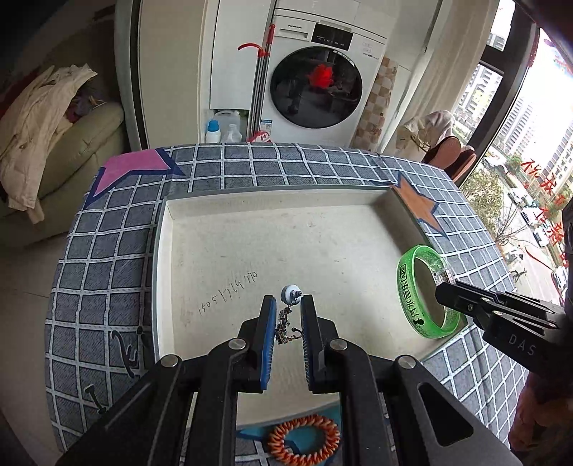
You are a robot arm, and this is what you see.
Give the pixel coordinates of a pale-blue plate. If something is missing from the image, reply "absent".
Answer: absent
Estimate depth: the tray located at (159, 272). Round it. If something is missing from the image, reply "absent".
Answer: I'd say 16cm.
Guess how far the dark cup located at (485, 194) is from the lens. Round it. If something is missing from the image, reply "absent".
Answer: absent
